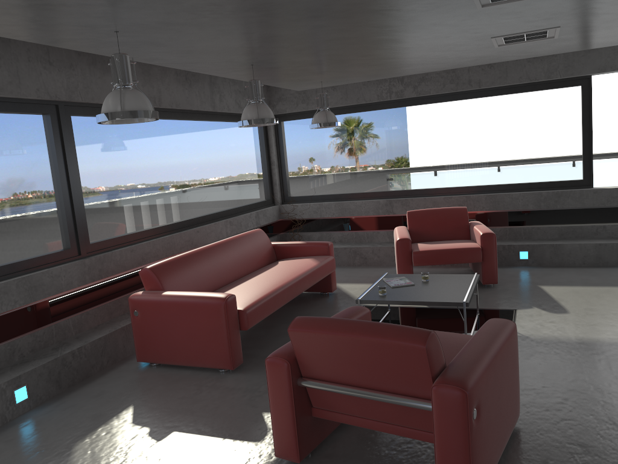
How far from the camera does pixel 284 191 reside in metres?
9.07

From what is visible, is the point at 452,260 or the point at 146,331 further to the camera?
the point at 452,260

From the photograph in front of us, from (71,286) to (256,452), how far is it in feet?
8.77

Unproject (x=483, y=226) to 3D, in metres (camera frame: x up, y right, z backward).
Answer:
(0.07, 2.19, -6.73)

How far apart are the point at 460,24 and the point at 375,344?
8.96ft

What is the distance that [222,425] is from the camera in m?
3.65

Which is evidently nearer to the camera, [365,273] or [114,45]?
[114,45]

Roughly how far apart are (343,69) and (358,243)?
3.29 meters

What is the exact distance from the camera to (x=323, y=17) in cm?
353

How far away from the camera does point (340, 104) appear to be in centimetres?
831

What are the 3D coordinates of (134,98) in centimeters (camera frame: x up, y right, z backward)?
(84, -110, -336)

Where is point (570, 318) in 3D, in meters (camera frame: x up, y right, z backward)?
(-0.82, 2.48, -5.09)

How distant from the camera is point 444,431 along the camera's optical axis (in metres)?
2.50

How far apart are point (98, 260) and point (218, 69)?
2.20 m

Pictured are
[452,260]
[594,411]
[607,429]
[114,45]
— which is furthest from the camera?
[452,260]

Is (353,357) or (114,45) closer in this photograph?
(353,357)

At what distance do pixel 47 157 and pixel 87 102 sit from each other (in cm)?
70

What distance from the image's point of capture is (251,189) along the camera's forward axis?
8.45m

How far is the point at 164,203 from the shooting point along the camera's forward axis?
6.47 m

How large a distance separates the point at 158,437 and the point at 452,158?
5953mm

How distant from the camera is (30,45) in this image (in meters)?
4.63

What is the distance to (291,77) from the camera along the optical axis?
604 centimetres

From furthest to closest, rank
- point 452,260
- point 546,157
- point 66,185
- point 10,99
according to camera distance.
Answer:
point 546,157
point 452,260
point 66,185
point 10,99
